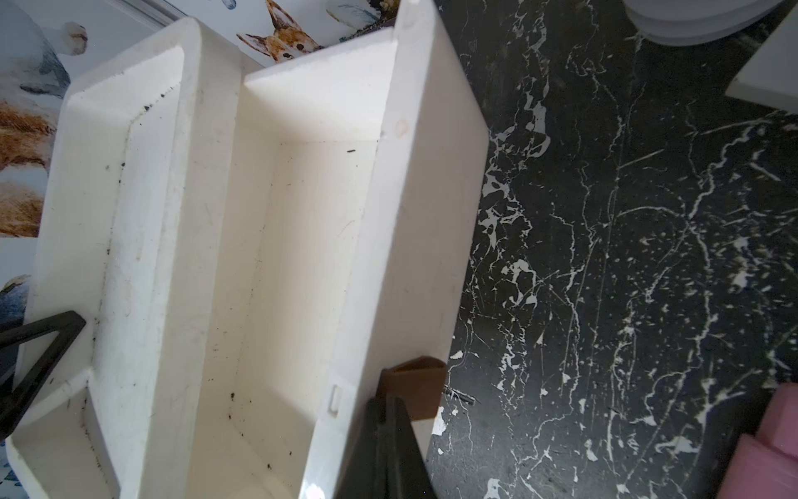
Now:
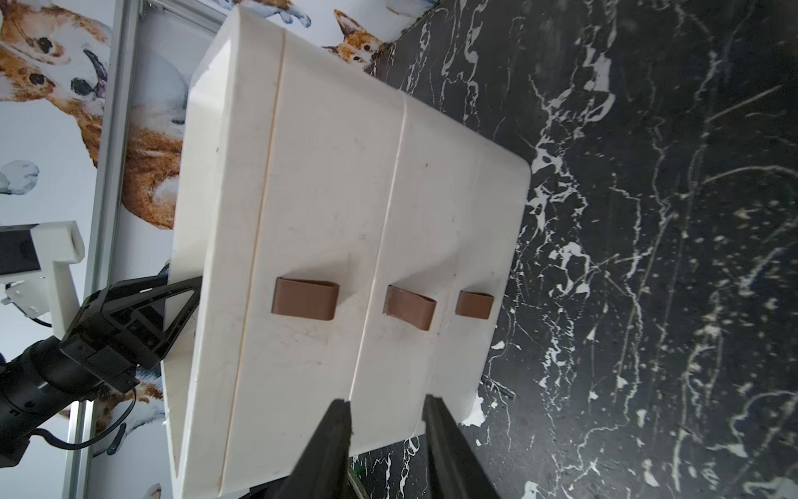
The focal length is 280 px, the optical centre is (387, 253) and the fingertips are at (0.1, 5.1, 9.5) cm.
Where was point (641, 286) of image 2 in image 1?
[577, 297]
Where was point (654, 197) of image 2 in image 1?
[584, 224]
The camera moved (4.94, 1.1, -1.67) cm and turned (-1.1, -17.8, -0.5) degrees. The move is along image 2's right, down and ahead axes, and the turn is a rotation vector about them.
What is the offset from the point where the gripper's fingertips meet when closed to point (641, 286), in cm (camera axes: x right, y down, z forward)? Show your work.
In image 1: (577, 297)
Lens distortion: small
Without the rotation = (577, 297) rotated by (1.1, 17.8, 0.5) degrees = (743, 308)
Shift in x = 743 - 641 = 102 px
Pixels from centre = 743 - 387 = 356 px
Depth = (focal length × move right - pixels from centre × move ahead) / shift = (280 × 4.94 - 356 × (-1.67)) / 102 = (1383.2 - (-594.52)) / 102 = 1977.72 / 102 = 19.4 cm
Right of the camera = (x - centre x) × depth / focal length = (641 - 387) × 19.4 / 280 = 17.6 cm
Down from the camera = (y - centre y) × depth / focal length = (286 - 253) × 19.4 / 280 = 2.3 cm
Offset = (right, down, depth) - fingertips = (17.6, 2.3, 19.4) - (0.1, 5.1, 9.5) = (17.5, -2.8, 9.9) cm
Between the fingers? no
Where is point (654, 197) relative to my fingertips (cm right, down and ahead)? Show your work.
In image 1: (584, 224)
Lens distortion: small
Without the rotation = (584, 224) rotated by (1.1, 17.8, 0.5) degrees = (759, 210)
Shift in x = 759 - 654 = 105 px
Pixels from centre = 759 - 387 = 372 px
Depth = (focal length × move right - pixels from centre × move ahead) / shift = (280 × 4.94 - 372 × (-1.67)) / 105 = (1383.2 - (-621.24)) / 105 = 2004.44 / 105 = 19.1 cm
Right of the camera ≈ 18.3 cm
Down from the camera ≈ -3.6 cm
Offset = (right, down, depth) - fingertips = (18.3, -3.6, 19.1) - (0.1, 5.1, 9.5) = (18.2, -8.7, 9.6) cm
Between the fingers? no
